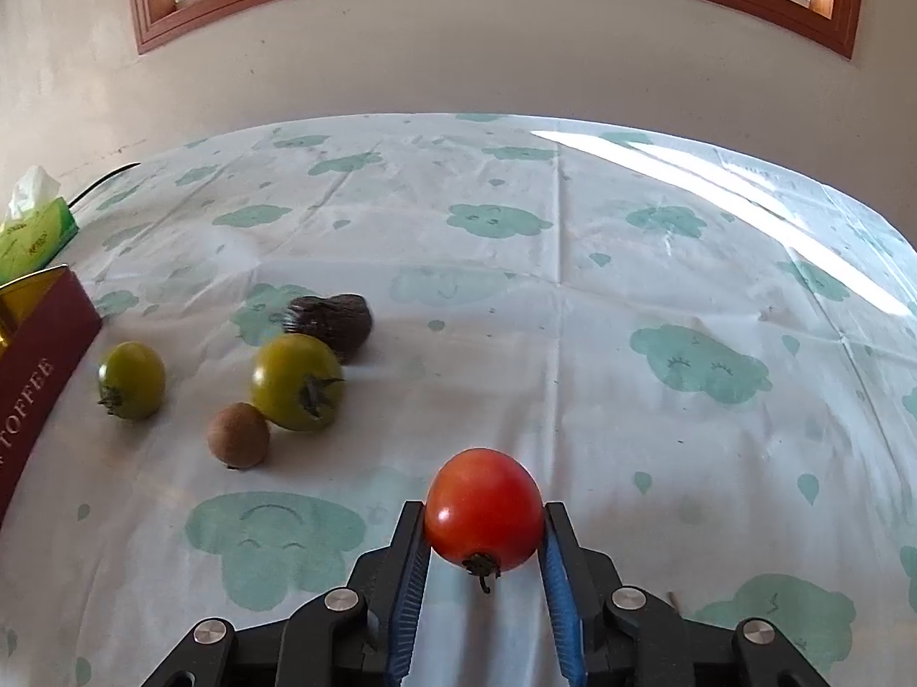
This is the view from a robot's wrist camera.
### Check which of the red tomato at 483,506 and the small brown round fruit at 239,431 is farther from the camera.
The small brown round fruit

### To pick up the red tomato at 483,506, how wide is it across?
3.1 cm

